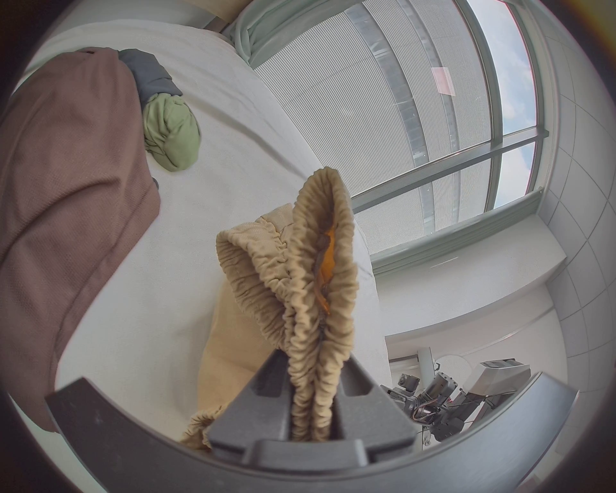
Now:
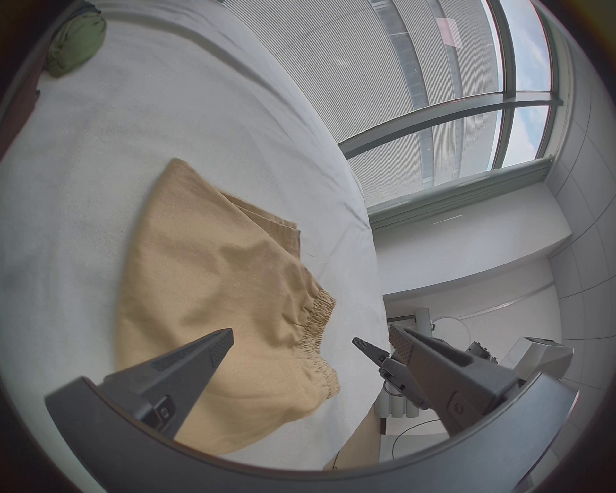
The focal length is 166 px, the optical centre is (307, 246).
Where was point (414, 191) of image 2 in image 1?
[413, 239]
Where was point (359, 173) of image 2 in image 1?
[363, 226]
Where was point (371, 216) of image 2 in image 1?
[373, 262]
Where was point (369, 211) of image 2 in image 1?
[372, 259]
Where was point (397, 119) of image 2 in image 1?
[397, 178]
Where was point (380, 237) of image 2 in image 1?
[381, 282]
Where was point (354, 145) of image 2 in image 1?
[360, 202]
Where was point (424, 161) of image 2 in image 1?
[421, 213]
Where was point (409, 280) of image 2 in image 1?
[410, 321]
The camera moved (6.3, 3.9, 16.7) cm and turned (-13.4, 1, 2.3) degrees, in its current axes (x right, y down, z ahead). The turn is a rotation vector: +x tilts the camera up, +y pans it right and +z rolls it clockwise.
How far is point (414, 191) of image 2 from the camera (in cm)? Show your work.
In image 1: (413, 239)
Lens distortion: too large to triangulate
Depth by eye ≈ 144.9 cm
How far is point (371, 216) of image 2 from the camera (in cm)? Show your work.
In image 1: (373, 262)
Lens distortion: small
Corrected for the turn = (373, 262) rotated by (13.4, -1, -2.3) degrees = (370, 220)
Parallax in y = 220 - 216 = 4 px, too small to triangulate
Depth by eye ≈ 166.6 cm
